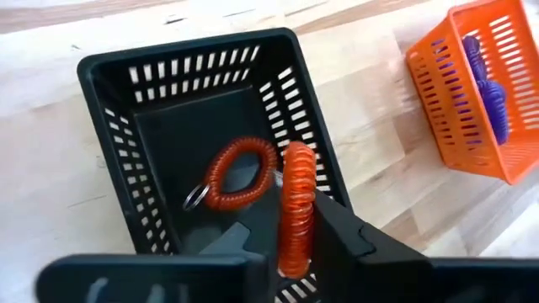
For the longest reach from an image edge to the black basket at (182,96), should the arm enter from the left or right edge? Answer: right
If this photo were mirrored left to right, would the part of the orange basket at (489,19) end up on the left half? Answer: yes
